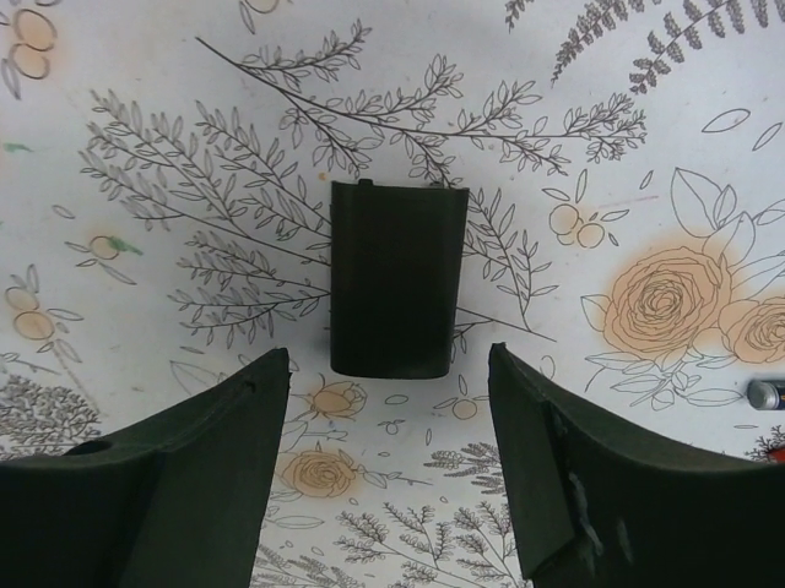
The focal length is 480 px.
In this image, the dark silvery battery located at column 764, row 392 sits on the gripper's right.
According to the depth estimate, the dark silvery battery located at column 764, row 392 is 167 mm from the camera.
